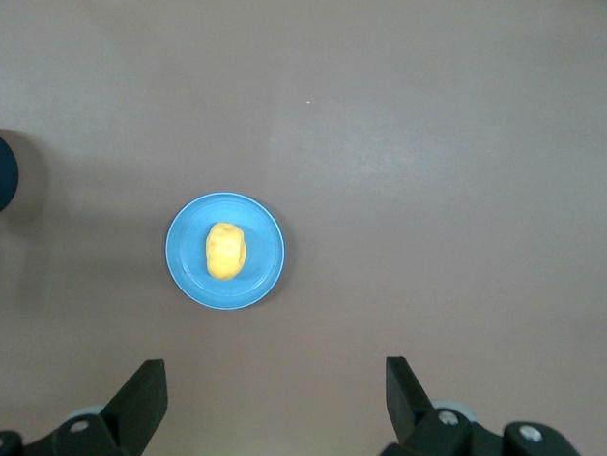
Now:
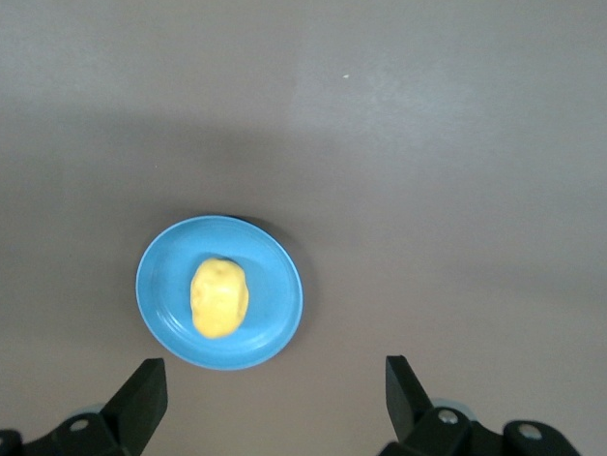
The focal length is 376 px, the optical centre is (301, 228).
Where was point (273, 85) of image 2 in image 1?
[262, 108]
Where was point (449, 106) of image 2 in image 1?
[375, 119]
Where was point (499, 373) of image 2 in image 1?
[429, 308]
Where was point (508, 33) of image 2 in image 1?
[406, 75]
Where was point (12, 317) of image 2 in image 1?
[67, 278]
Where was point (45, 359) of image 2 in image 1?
[89, 313]
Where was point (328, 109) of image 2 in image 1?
[297, 123]
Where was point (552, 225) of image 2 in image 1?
[450, 195]
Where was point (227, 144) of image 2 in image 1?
[232, 147]
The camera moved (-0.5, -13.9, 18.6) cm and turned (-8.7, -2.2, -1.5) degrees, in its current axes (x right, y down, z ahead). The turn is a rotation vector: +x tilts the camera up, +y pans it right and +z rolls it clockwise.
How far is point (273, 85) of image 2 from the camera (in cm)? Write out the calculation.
Match in image 1: (262, 108)
Lens distortion: small
Corrected for the turn = (262, 108) rotated by (8.7, 2.2, 1.5) degrees = (279, 41)
Disparity in y = 41 - 85 = -44 px
Pixels from centre = 41 - 228 = -187 px
Depth = (focal length * move down - pixels from centre * move ahead) / disparity = (376 * (-13.9) - (-187) * 18.6) / (-44) = (-5226.4 - (-3478.2)) / (-44) = -1748.2 / (-44) = 39.7 cm
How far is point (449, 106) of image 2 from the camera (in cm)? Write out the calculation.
Match in image 1: (375, 119)
Lens distortion: small
Corrected for the turn = (375, 119) rotated by (8.7, 2.2, 1.5) degrees = (399, 55)
Disparity in y = 55 - 106 = -51 px
Pixels from centre = 55 - 228 = -173 px
Depth = (focal length * move down - pixels from centre * move ahead) / disparity = (376 * (-13.9) - (-173) * 18.6) / (-51) = (-5226.4 - (-3217.8)) / (-51) = -2008.6 / (-51) = 39.4 cm
